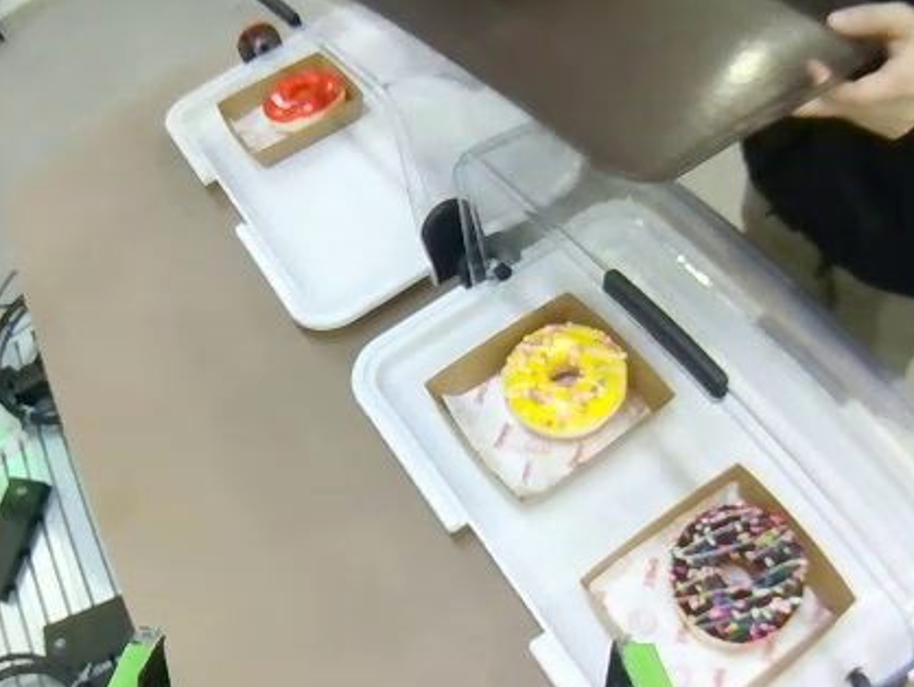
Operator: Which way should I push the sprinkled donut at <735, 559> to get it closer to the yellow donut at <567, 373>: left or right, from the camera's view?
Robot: Left
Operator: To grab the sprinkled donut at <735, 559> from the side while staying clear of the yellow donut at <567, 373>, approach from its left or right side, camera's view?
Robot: Right
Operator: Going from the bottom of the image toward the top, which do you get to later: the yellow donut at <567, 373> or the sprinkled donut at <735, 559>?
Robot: The yellow donut
